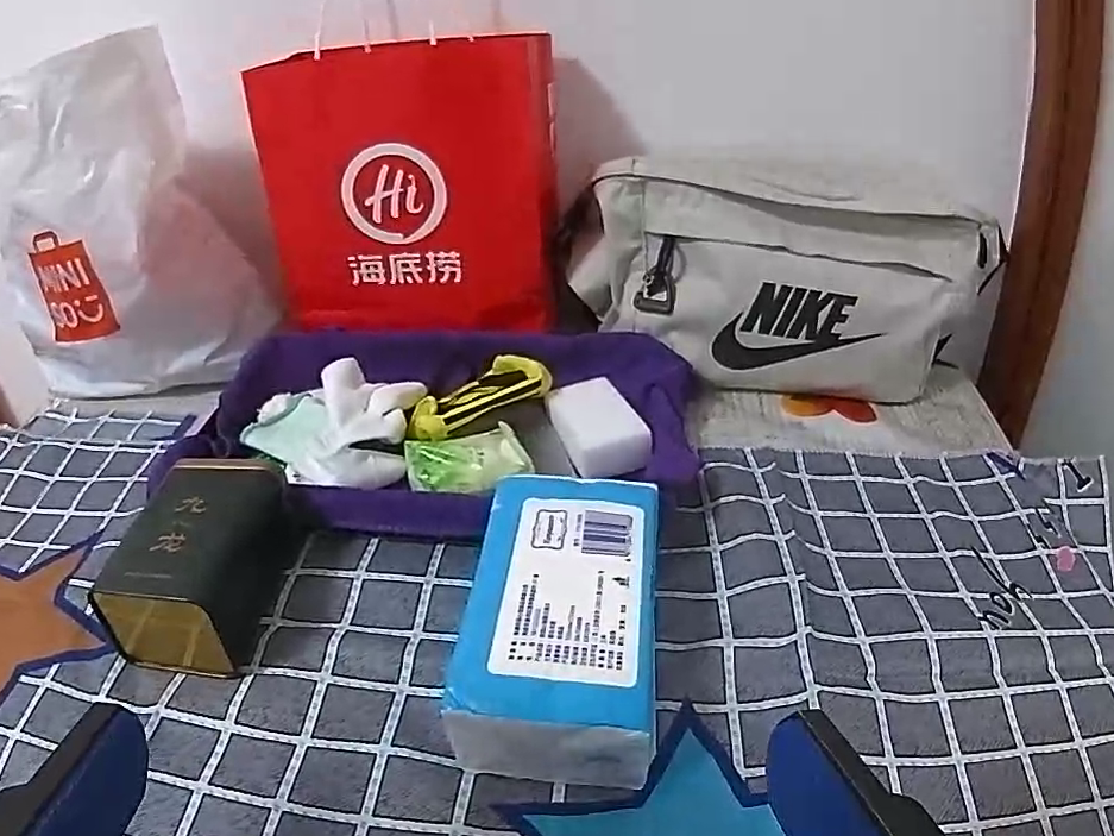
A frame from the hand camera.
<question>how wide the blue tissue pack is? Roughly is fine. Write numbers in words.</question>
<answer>Eighty-six millimetres</answer>
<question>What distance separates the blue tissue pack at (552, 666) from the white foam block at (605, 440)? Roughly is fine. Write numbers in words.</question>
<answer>Two hundred four millimetres</answer>
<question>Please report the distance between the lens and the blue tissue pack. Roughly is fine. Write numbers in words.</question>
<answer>Three hundred four millimetres</answer>
